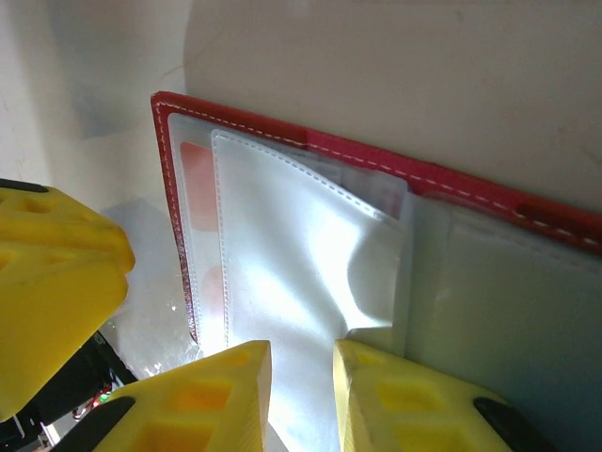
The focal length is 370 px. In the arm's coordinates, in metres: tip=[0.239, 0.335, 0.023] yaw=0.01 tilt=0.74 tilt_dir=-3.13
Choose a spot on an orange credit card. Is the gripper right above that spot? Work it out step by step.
Orange credit card: at (199, 184)
Going straight down, the gripper lands at: (315, 349)
Offset right in the image ≈ -0.045 m
Offset up in the image ≈ 0.035 m
Image right, in the arm's axes = (cos(yaw), sin(yaw)) = (cos(0.01), sin(0.01)) = (1.000, 0.010)
Image up, in the arm's axes = (-sin(yaw), cos(yaw)) = (-0.010, 1.000)
Move = offset right × image right + offset up × image up = -0.045 × (1.000, 0.010) + 0.035 × (-0.010, 1.000) = (-0.045, 0.035) m
Target = tip + move = (0.239, 0.335) + (-0.045, 0.035) = (0.194, 0.370) m
Distance to move = √((-0.045)² + 0.035²) = 0.057 m
Lined up (within 0.02 m)? 0.057 ≥ 0.02, so no
